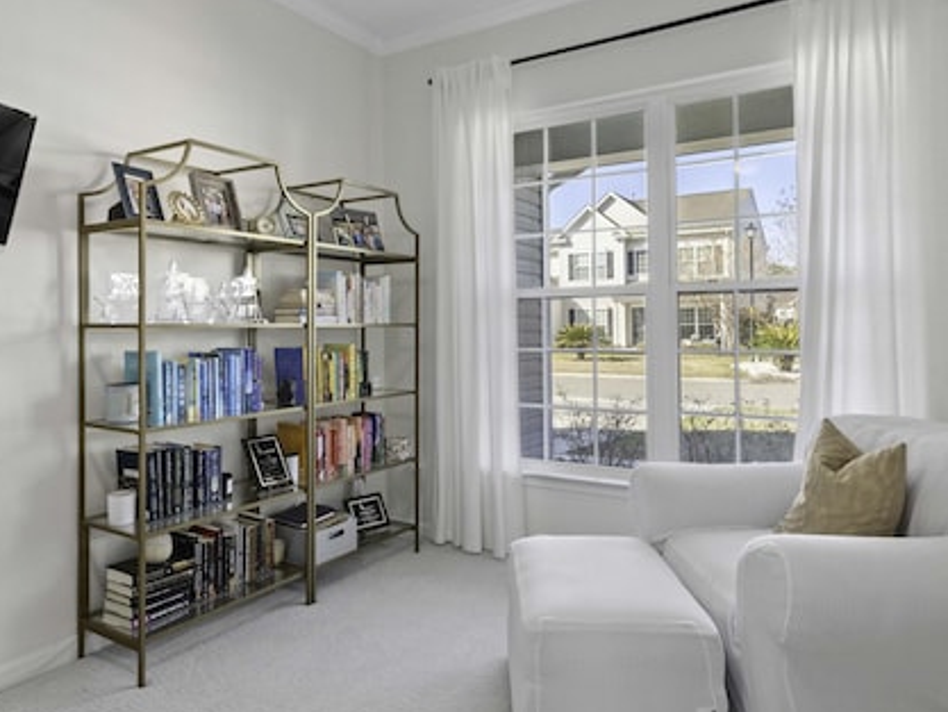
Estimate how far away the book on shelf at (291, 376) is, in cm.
348.2
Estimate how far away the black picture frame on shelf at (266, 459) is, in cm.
334.2
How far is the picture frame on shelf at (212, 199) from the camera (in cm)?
300.4
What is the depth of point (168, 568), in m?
2.795
